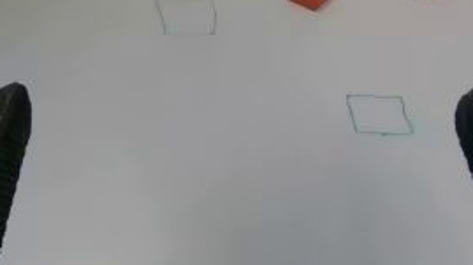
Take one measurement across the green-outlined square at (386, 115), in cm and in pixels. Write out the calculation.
Actual span ~ 4.0 cm
Opposite edges: (350, 115), (407, 115)
Span in the image = 407 - 350 = 57 px
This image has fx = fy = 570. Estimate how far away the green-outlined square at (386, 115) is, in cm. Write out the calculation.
Depth = focal length * actual span / span in the image = 570 * 4.0 / 57 = 40.0 cm
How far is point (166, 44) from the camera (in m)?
0.465
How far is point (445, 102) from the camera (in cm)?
41.0
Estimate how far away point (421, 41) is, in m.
0.456
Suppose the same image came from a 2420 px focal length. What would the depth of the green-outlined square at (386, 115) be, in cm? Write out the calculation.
Depth = focal length * actual span / span in the image = 2420 * 4.0 / 57 = 169.8 cm
